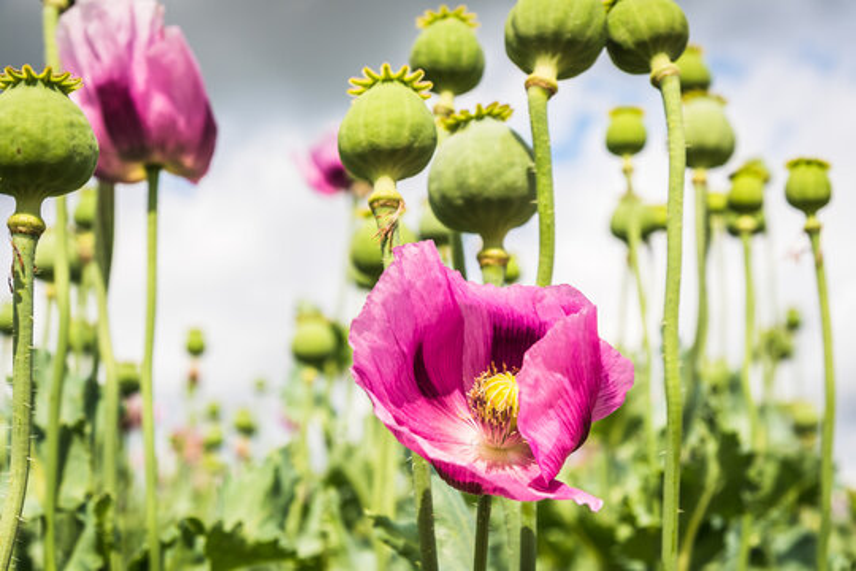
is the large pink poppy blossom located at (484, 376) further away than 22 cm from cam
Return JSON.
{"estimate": true}
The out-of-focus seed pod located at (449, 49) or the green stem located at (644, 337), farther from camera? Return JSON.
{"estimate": "green stem"}
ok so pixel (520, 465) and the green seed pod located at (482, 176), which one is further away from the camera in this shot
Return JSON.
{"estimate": "green seed pod located at (482, 176)"}
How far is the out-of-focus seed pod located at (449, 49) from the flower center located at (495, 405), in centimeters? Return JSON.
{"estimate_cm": 24.1}
